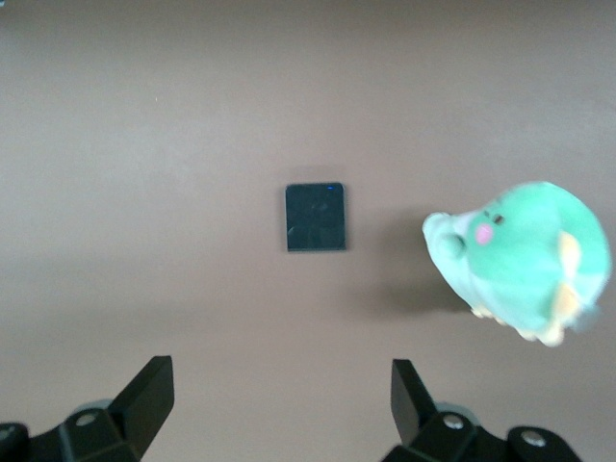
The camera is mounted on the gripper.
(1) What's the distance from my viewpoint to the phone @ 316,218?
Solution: The camera sees the phone @ 316,218 at a depth of 460 millimeters.
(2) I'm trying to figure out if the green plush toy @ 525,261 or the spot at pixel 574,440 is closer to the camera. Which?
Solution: Between the green plush toy @ 525,261 and the spot at pixel 574,440, the one more in the foreground is the green plush toy @ 525,261.
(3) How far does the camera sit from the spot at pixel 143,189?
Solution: The depth of the spot at pixel 143,189 is 470 millimeters.
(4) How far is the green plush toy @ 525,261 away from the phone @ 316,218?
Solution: The 3D distance between the green plush toy @ 525,261 and the phone @ 316,218 comes to 239 millimeters.
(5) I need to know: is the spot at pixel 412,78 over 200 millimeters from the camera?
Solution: Yes.
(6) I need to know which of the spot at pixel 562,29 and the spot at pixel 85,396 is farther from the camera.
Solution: As for the spot at pixel 562,29 and the spot at pixel 85,396, the farther away is the spot at pixel 85,396.
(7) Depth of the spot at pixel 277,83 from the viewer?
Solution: The depth of the spot at pixel 277,83 is 446 millimeters.
